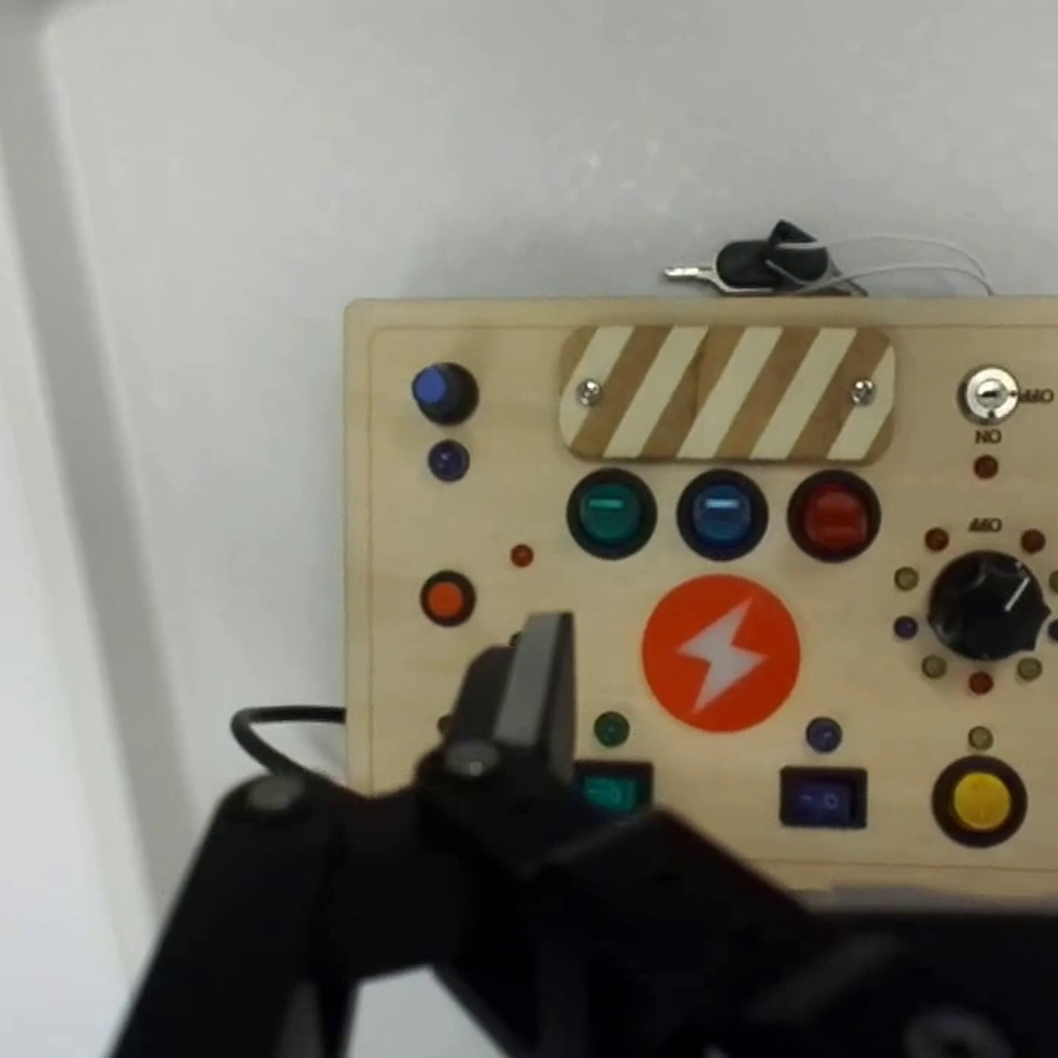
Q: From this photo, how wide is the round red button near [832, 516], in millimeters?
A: about 22 millimeters
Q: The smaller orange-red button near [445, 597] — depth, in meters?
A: about 0.274 meters
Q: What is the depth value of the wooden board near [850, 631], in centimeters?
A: about 26.9 centimeters
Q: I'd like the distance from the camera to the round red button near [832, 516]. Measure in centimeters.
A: about 26.1 centimeters
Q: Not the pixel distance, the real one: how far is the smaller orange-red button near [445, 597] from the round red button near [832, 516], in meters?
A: about 0.099 meters
